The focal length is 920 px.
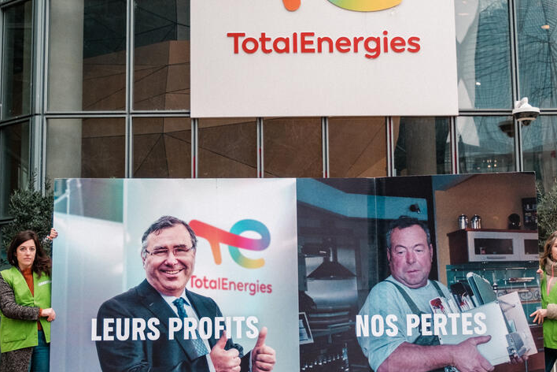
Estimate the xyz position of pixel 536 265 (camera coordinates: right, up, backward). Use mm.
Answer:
(2004, -622, -7068)

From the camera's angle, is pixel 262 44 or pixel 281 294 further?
pixel 262 44

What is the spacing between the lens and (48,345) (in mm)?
7453

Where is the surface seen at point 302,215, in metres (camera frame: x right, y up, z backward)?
(0.19, -0.23, -7.17)

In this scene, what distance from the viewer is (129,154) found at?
14.5 meters

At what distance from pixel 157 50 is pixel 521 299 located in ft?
29.6

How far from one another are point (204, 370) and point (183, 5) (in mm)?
8895

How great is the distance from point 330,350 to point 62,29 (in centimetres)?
959

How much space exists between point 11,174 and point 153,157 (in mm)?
2395

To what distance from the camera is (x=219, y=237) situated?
714 centimetres

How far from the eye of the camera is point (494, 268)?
704cm

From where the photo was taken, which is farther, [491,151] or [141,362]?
[491,151]

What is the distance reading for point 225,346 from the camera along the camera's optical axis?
22.9 feet

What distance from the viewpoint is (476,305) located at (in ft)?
23.0

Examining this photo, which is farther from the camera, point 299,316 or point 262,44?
point 262,44

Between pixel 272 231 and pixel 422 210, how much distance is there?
46.3 inches

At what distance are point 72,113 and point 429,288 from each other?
8993mm

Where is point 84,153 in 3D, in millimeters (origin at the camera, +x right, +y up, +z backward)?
(-3046, 516, -14547)

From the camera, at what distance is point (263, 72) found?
563 inches

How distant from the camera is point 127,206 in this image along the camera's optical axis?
7.14m

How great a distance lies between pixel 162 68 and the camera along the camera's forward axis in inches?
573
